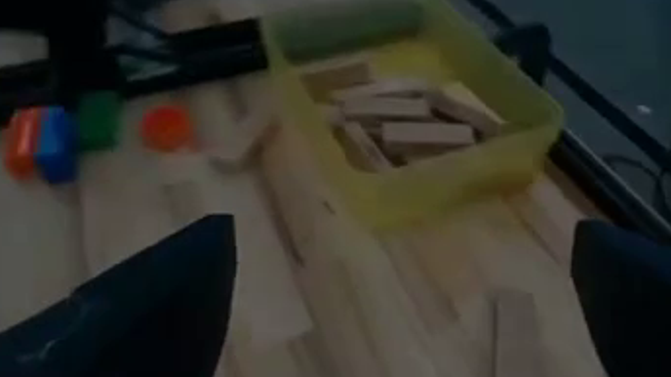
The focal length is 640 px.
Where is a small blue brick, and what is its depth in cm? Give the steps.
Position in the image: (57, 131)
Opposite edges: (56, 108), (56, 182)
Size in pixels = 182 − 108 = 74 px
Physical size ≈ 6.6 cm
Distance = focal length × physical size ÷ size in pixels = 640 × 6.6 ÷ 74 = 57.1 cm
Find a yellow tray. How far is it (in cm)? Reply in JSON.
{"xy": [398, 28], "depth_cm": 69.5}
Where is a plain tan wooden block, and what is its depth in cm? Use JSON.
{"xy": [515, 376], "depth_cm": 38.8}
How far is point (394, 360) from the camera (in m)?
0.409
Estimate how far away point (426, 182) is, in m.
0.476
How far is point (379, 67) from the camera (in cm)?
66.2
